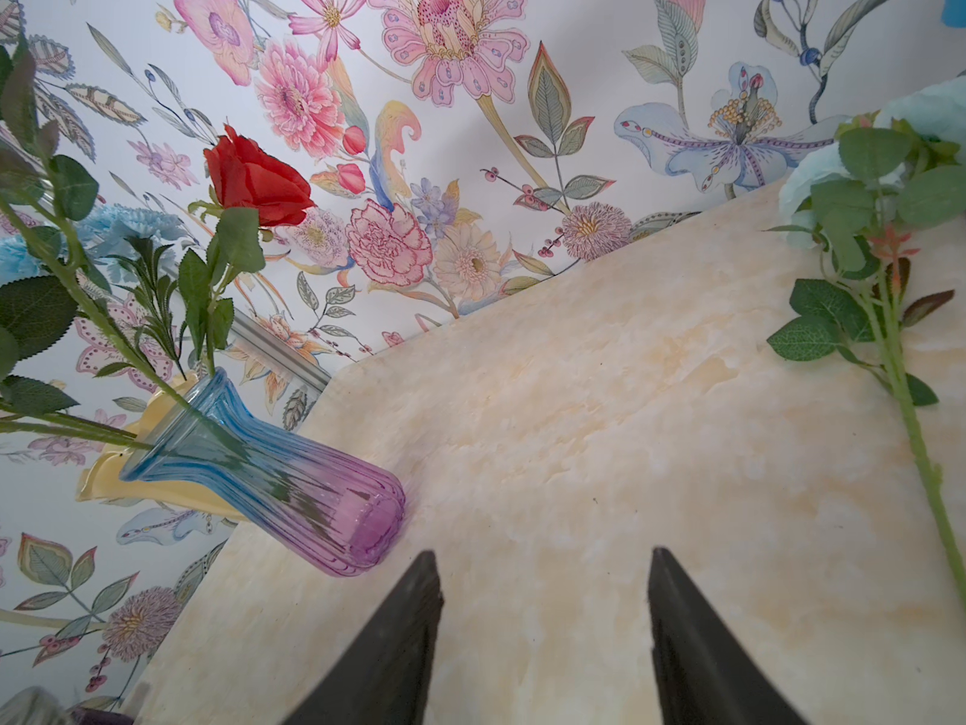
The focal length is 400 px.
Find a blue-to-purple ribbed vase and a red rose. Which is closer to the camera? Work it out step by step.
Blue-to-purple ribbed vase: pixel (328, 502), depth ≈ 39.2 cm
Red rose: pixel (255, 182), depth ≈ 28.2 cm
Depths: 28.2 < 39.2
Answer: red rose
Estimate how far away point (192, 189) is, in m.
0.61
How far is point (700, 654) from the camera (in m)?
0.07
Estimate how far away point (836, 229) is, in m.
0.26
